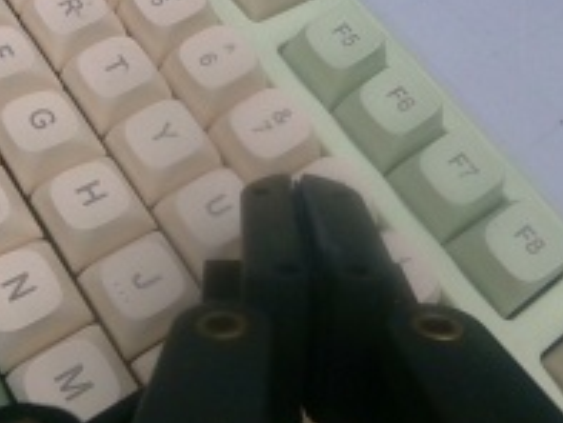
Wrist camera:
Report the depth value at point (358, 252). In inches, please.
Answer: 3.2 in
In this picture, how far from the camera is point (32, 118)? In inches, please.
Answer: 4.6 in
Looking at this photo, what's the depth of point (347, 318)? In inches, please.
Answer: 3.0 in
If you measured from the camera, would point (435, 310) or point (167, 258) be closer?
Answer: point (435, 310)
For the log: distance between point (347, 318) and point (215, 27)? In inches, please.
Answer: 3.2 in
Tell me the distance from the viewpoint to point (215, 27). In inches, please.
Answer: 5.2 in
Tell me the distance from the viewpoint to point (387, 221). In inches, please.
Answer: 4.9 in
